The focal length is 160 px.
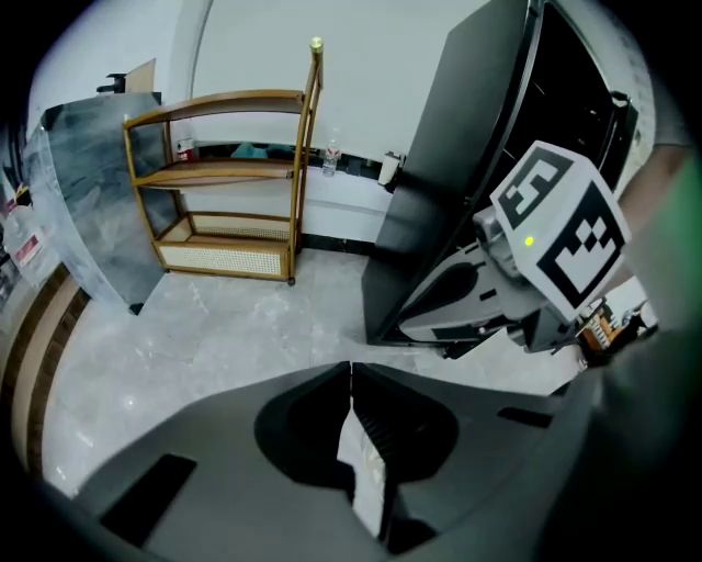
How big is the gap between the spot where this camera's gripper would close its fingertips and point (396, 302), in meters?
0.353

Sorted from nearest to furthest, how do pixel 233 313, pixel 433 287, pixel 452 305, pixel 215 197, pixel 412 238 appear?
pixel 452 305, pixel 433 287, pixel 412 238, pixel 233 313, pixel 215 197

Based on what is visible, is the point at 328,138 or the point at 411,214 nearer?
the point at 411,214

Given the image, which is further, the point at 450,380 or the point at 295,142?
the point at 295,142

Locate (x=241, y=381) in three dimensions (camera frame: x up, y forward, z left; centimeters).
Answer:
(-31.8, 41.7, 34.3)

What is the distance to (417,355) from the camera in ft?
2.063

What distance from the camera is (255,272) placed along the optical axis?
0.653 meters

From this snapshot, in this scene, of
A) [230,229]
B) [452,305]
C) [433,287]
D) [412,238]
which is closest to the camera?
[452,305]

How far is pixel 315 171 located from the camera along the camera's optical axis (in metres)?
0.758

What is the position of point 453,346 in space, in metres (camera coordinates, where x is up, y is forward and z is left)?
(-0.285, 0.623, -0.442)

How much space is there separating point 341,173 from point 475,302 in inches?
38.75

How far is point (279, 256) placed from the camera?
60.7 cm

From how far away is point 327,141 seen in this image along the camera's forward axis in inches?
27.64

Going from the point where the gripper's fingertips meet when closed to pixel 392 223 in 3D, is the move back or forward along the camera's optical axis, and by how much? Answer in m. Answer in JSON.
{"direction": "forward", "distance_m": 0.441}

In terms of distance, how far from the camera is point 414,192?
0.415m

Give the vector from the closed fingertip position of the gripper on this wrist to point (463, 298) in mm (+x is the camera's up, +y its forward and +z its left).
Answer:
(40, 4, -79)

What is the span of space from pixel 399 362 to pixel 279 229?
0.860 metres

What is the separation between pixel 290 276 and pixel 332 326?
0.963 feet

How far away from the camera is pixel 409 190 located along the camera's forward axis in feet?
1.449

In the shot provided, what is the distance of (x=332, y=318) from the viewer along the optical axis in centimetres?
66.5

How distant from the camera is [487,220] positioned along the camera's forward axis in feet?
0.323

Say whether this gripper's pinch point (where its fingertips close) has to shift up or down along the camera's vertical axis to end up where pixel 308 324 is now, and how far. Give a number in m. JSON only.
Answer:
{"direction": "down", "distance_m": 0.118}

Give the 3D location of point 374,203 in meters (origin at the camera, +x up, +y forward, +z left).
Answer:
(0.389, 0.788, -0.118)

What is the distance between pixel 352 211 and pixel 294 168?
423mm

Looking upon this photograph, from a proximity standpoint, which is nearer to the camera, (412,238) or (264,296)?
(412,238)

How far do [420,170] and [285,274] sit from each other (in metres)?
0.618

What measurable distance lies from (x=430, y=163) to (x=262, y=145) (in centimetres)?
81.3
